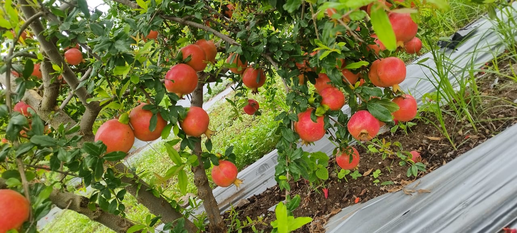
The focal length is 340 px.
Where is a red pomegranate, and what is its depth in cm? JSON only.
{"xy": [116, 136], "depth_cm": 67.6}
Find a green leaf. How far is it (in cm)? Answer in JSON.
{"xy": [383, 27], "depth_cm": 41.3}
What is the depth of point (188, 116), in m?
0.757
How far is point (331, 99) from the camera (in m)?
0.718
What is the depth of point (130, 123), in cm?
72.7
